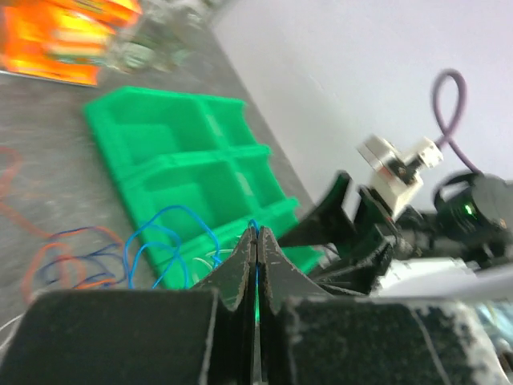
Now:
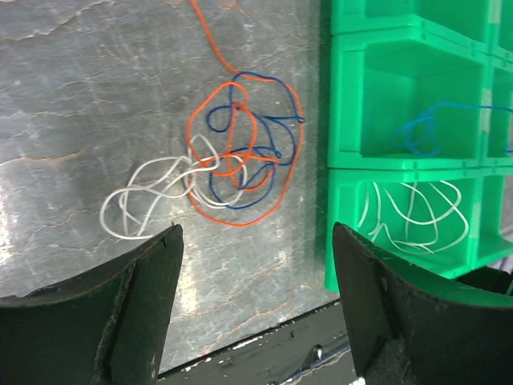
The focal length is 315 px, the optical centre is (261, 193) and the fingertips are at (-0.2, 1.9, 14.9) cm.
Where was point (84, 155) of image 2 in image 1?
out of view
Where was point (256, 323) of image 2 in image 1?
out of view
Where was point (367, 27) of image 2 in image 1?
[136, 170]
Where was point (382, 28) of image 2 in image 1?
[145, 168]
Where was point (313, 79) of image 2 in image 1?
[118, 214]
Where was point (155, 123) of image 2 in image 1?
out of view
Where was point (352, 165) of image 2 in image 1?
[170, 256]
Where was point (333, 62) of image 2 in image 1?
[126, 198]
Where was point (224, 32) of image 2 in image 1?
[32, 213]
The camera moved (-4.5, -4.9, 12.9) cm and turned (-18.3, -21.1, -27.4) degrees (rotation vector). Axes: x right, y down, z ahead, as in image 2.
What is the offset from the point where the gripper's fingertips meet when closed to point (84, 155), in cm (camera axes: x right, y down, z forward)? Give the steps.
In image 1: out of view, so can't triangulate
Estimated depth ≈ 21.2 cm
Right of the camera = (x − centre x) × depth / focal length = (84 − 261) × 21.2 / 315 = -11.9 cm
Down from the camera = (y − centre y) × depth / focal length = (155 − 193) × 21.2 / 315 = -2.6 cm
Offset = (right, down, depth) − fingertips = (-11.9, -2.6, 21.2) − (-0.2, 1.9, 14.9) = (-11.7, -4.5, 6.3) cm
Between the fingers? no
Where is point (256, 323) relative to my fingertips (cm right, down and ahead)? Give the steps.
In image 1: out of view, so can't triangulate
Estimated depth ≈ 30.3 cm
Right of the camera = (x − centre x) × depth / focal length = (256 − 261) × 30.3 / 315 = -0.5 cm
Down from the camera = (y − centre y) × depth / focal length = (323 − 193) × 30.3 / 315 = 12.5 cm
Offset = (right, down, depth) − fingertips = (-0.5, 12.5, 30.3) − (-0.2, 1.9, 14.9) = (-0.3, 10.6, 15.4) cm
Between the fingers? no
